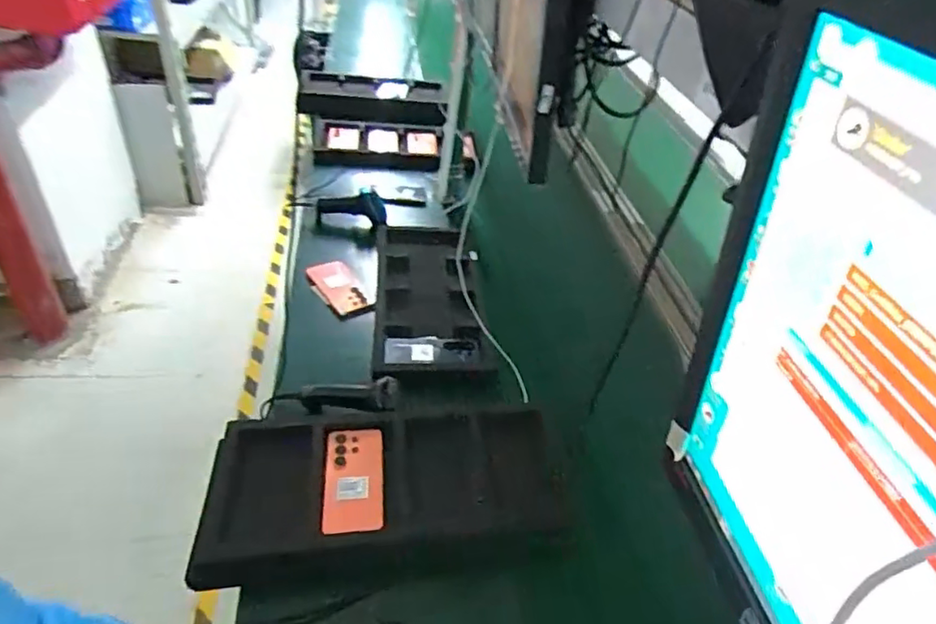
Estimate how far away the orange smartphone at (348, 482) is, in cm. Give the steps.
Opposite edges: (352, 429), (351, 534)
True size across the line of sight ≈ 14.4 cm
Size in the image = √((352 − 351)² + (534 − 429)²) = 105 px
Focal length ≈ 590 px
Depth = focal length × true size ÷ size in the image = 590 × 14.4 ÷ 105 = 80.9 cm
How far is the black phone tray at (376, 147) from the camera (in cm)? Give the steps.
Opposite edges: (313, 142), (440, 151)
True size across the line of sight ≈ 37.6 cm
Size in the image = √((440 − 313)² + (151 − 142)²) = 127 px
Depth = focal length × true size ÷ size in the image = 590 × 37.6 ÷ 127 = 174.7 cm
